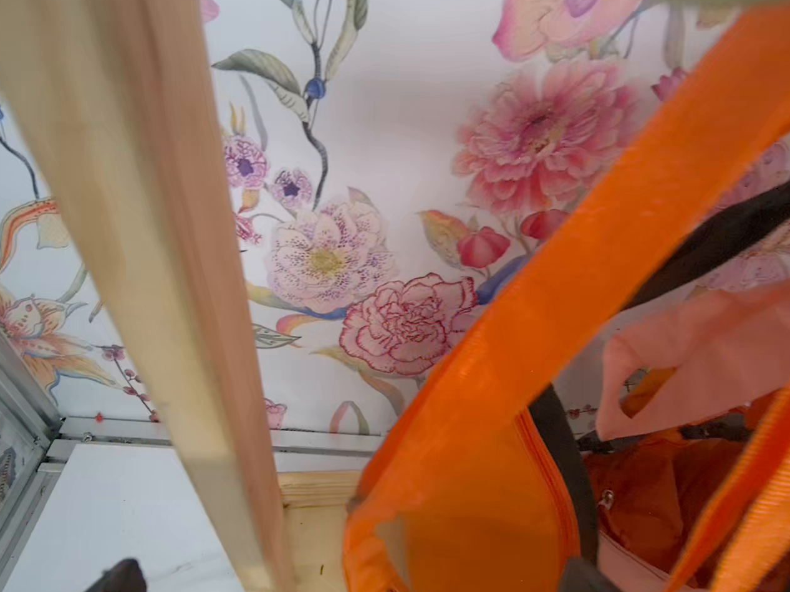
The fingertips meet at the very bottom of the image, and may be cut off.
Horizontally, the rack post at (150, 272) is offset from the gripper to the left.
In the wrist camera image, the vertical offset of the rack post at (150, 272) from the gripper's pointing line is 66 millimeters up.
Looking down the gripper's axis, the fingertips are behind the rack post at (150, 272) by 7 millimeters.
